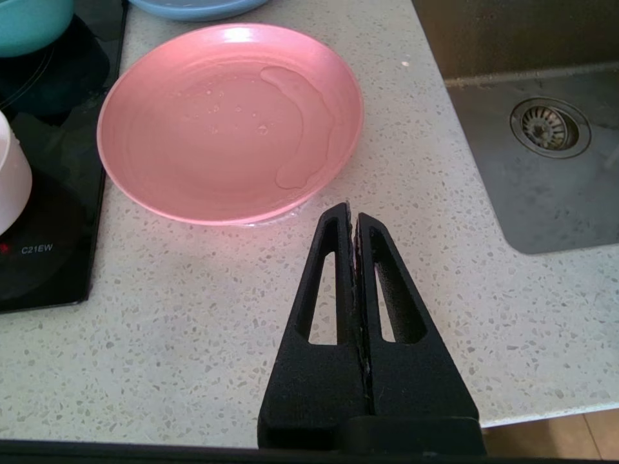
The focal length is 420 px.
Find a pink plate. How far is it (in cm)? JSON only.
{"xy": [231, 123], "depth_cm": 35.7}
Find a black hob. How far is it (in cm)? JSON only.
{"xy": [47, 86], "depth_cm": 38.3}
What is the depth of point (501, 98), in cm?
63.5
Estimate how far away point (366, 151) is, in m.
0.34
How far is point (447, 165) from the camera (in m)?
0.33
